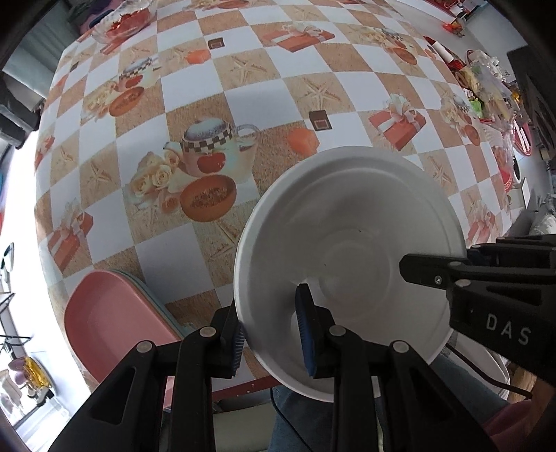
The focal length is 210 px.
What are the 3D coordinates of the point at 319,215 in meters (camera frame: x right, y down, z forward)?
(0.026, -0.012, 0.122)

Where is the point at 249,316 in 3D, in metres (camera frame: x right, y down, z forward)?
(-0.011, 0.035, 0.091)

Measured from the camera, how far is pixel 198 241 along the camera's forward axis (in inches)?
7.13

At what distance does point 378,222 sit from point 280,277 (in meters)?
0.07

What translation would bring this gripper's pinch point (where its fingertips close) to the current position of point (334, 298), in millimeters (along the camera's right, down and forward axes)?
(39, 6, 1)

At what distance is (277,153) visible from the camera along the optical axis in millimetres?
187

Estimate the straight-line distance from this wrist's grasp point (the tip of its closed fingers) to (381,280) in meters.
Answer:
0.07

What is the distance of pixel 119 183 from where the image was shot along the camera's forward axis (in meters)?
0.17

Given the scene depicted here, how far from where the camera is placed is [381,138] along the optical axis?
19.7cm

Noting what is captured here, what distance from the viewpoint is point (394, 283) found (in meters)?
0.13

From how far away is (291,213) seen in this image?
0.11 m

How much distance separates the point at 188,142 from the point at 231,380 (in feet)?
0.79

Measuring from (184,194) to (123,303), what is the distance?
0.392 ft

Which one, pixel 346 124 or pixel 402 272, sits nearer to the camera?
pixel 402 272

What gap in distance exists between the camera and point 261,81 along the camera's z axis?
0.617 feet

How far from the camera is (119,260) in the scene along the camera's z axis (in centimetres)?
17.4

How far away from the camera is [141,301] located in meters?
0.14

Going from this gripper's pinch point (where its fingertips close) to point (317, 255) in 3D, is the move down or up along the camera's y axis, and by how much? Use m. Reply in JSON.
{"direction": "up", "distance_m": 0.024}

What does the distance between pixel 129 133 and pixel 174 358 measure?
0.742ft

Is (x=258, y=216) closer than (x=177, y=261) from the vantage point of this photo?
Yes

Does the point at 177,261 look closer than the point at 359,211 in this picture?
No

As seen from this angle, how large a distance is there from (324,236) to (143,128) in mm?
210

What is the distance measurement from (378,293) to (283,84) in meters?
0.22

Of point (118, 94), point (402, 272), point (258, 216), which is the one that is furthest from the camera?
point (118, 94)

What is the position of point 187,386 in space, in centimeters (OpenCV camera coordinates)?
(-2.6, 4.5, 4.9)

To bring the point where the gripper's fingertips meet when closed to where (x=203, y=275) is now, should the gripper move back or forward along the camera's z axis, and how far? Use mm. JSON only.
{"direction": "forward", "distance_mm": 50}

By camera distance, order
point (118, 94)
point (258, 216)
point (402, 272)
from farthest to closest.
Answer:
point (118, 94) → point (402, 272) → point (258, 216)
